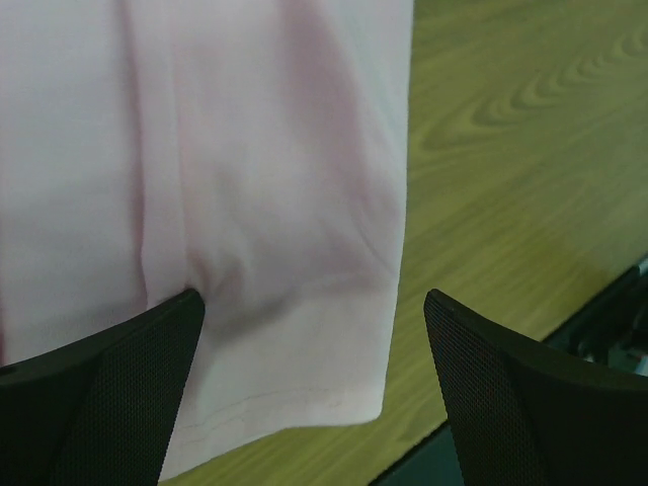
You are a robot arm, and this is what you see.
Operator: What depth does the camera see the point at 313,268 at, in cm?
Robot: Its depth is about 17.2 centimeters.
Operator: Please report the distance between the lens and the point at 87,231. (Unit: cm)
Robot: Estimated at 12.7 centimeters.
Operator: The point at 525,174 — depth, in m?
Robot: 0.235 meters.
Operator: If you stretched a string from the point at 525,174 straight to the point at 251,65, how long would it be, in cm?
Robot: Roughly 17.6 centimeters in a straight line.
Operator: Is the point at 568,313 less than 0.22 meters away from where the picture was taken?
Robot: nope
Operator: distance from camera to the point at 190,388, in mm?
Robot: 160 millimeters.
